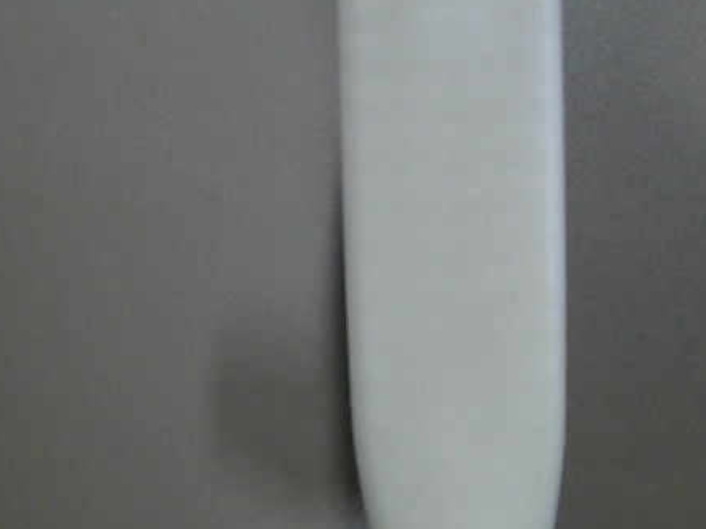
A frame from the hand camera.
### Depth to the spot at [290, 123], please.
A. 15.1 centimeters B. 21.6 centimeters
B

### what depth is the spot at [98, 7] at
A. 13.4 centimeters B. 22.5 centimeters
B

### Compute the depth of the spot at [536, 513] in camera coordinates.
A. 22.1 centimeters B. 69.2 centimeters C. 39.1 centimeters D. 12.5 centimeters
D

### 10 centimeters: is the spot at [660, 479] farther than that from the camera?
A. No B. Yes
B

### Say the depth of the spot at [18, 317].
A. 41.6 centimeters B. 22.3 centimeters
B

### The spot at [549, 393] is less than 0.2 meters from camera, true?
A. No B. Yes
B

